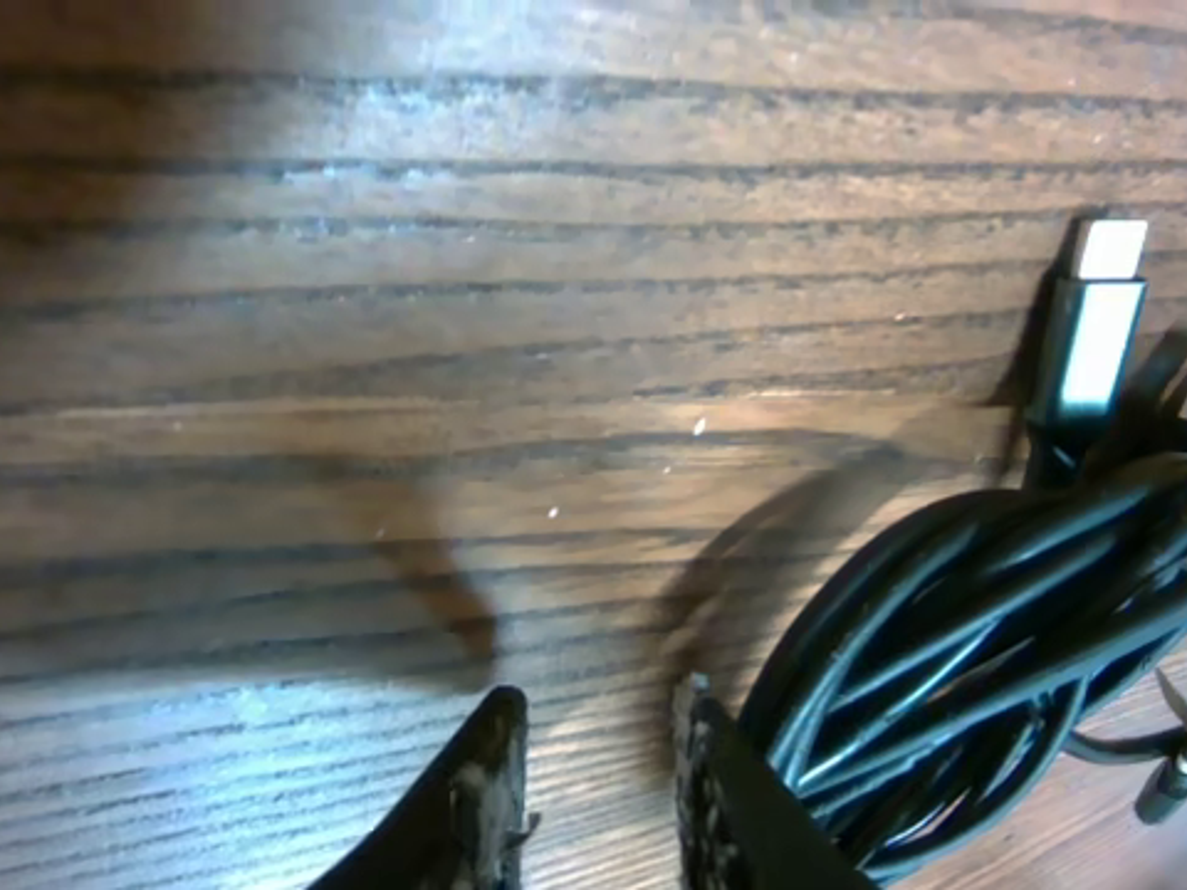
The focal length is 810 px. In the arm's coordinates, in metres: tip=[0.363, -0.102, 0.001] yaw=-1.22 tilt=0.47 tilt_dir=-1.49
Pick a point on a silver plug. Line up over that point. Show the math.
Silver plug: pixel (1099, 307)
Going straight down, the gripper lands at: (565, 659)
Gap right in the picture: about 0.078 m
Gap up in the picture: about 0.038 m
Picture right, in the arm's axes = (cos(yaw), sin(yaw)) = (cos(-1.22), sin(-1.22)) = (0.344, -0.939)
Picture up, in the arm's axes = (-sin(yaw), cos(yaw)) = (0.939, 0.344)
Move = gap right * picture right + gap up * picture up = 0.078 * (0.344, -0.939) + 0.038 * (0.939, 0.344) = (0.063, -0.060) m
Target = tip + move = (0.363, -0.102) + (0.063, -0.060) = (0.426, -0.162) m
Length of the move = sqrt(0.063^2 + (-0.060)^2) = 0.087 m
Lined up before the move (within 0.02 m)? 0.087 >= 0.02, so no
